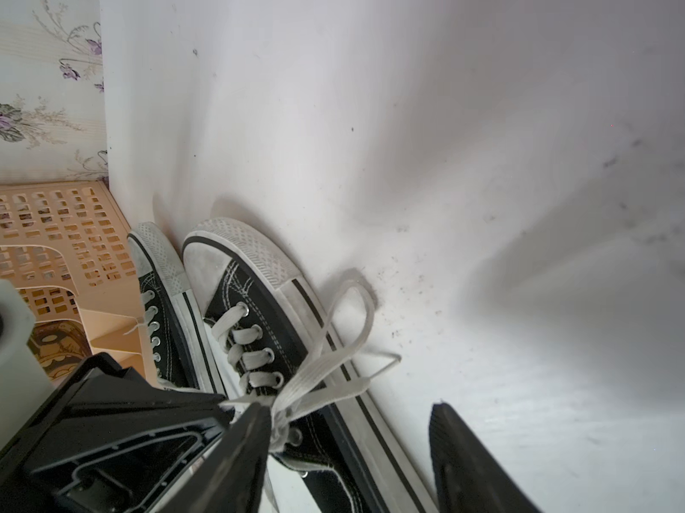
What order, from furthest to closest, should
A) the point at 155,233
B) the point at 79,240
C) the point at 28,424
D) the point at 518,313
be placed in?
the point at 79,240, the point at 155,233, the point at 28,424, the point at 518,313

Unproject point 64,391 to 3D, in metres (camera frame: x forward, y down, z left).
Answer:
(0.150, 0.066, 0.145)

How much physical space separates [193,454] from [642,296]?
20.8cm

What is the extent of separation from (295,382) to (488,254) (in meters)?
0.106

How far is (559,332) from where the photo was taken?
98mm

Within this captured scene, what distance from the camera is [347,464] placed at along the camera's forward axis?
0.508 feet

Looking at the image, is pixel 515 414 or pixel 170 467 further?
pixel 170 467

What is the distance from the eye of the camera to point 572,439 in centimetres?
10.4

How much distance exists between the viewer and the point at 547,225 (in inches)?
3.64

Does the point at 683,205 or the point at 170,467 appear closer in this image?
the point at 683,205

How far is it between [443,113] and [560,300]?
72mm

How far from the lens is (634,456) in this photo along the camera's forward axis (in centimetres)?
9.3

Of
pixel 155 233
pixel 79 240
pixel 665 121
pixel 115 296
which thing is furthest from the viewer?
pixel 79 240

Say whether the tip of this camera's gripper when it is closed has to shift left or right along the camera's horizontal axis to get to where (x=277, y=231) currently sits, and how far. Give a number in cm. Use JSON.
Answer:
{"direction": "left", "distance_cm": 4.4}

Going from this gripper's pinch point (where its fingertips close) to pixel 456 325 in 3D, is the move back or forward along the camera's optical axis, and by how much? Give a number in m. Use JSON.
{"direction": "forward", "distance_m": 0.028}

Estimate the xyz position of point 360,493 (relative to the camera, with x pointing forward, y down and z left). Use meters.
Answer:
(0.153, 0.117, -0.010)

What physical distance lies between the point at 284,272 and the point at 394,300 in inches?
2.76

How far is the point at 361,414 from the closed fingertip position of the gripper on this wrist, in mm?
71

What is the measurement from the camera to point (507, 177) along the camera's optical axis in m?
0.096

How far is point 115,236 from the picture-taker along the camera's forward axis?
1.511 ft

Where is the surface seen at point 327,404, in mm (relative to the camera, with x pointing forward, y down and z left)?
(152, 73, 8)

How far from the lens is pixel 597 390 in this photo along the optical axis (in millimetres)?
95

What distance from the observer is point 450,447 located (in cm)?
8.2

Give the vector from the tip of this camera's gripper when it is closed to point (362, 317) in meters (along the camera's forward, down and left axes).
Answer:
(0.063, -0.019, -0.010)

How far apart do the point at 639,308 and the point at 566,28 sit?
7.6cm

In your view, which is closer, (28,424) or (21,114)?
(28,424)
